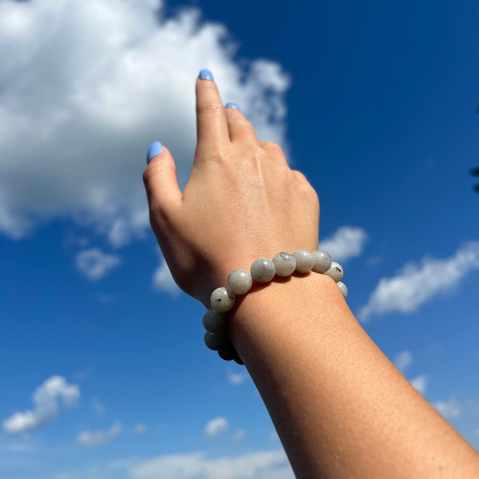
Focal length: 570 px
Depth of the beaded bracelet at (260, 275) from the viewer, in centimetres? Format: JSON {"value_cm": 23.9}
